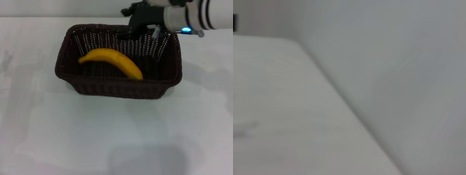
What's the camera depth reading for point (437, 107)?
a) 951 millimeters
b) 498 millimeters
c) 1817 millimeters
b)
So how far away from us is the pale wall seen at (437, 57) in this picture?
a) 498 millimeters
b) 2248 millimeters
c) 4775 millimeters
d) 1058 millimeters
a)
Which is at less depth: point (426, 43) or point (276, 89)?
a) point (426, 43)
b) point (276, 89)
a)
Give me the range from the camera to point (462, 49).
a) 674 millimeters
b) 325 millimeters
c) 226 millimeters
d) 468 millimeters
d)
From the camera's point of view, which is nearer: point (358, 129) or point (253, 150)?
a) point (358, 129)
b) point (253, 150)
b)
